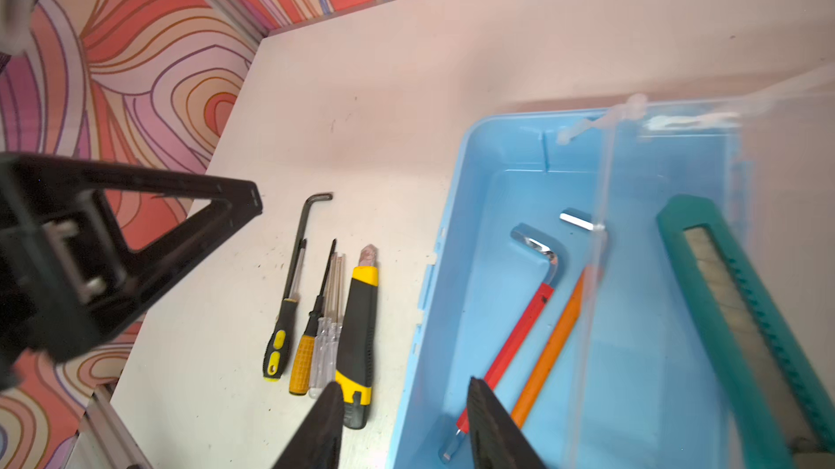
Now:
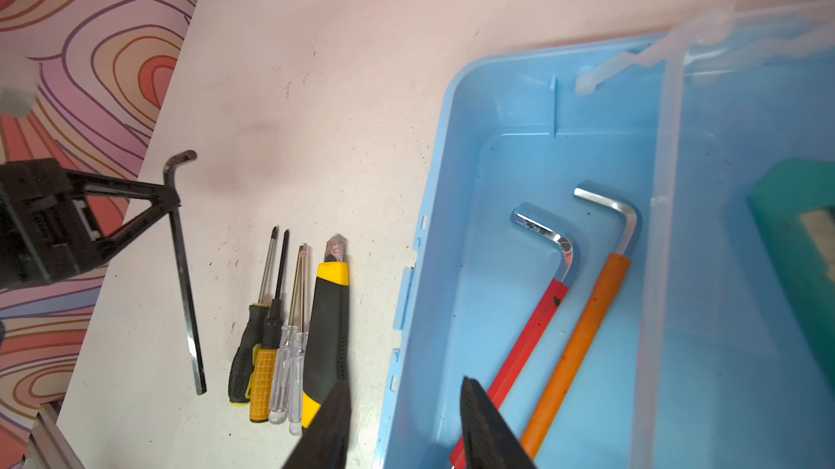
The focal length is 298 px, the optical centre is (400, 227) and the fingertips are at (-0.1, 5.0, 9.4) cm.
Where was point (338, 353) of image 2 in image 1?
[367, 340]
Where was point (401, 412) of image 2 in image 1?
[417, 388]
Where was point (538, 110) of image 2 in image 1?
[532, 154]
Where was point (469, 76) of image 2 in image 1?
[480, 128]
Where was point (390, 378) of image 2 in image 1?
[409, 361]
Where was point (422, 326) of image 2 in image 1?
[437, 319]
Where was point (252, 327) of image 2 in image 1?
[283, 318]
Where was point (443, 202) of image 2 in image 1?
[458, 218]
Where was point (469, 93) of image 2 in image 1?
[480, 140]
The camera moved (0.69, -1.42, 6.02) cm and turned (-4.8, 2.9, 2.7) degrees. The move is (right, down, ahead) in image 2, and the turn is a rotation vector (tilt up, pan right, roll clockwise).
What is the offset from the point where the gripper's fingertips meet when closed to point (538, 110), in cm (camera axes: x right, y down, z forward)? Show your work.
Match in image 1: (532, 154)
Lens distortion: small
Without the rotation = (532, 154) rotated by (4.8, -2.9, -2.7) degrees = (513, 123)
Disparity in x = 513 - 538 = -25 px
Pixels from centre = 513 - 400 = 113 px
Depth = (focal length × move right - pixels from centre × move ahead) / disparity = (298 × 0.69 - 113 × 6.02) / (-25) = (205.62 - 680.26) / (-25) = -474.64 / (-25) = 19.0 cm
Right of the camera ≈ 8.8 cm
Down from the camera ≈ -7.0 cm
Offset = (right, down, depth) - fingertips = (8.8, -7.0, 19.0) - (-0.1, 5.0, 9.4) = (8.9, -12.0, 9.6) cm
Between the fingers? no
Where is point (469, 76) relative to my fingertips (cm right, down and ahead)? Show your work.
Match in image 1: (480, 128)
Lens distortion: small
Without the rotation = (480, 128) rotated by (4.8, -2.9, -2.7) degrees = (461, 97)
Disparity in y = 97 - 76 = 21 px
Pixels from centre = 97 - 227 = -130 px
Depth = (focal length × move down - pixels from centre × move ahead) / disparity = (298 × (-1.42) - (-130) × 6.02) / 21 = (-423.16 - (-782.6)) / 21 = 359.44 / 21 = 17.1 cm
Right of the camera ≈ 4.0 cm
Down from the camera ≈ -8.1 cm
Offset = (right, down, depth) - fingertips = (4.0, -8.1, 17.1) - (-0.1, 5.0, 9.4) = (4.1, -13.1, 7.7) cm
Between the fingers? no
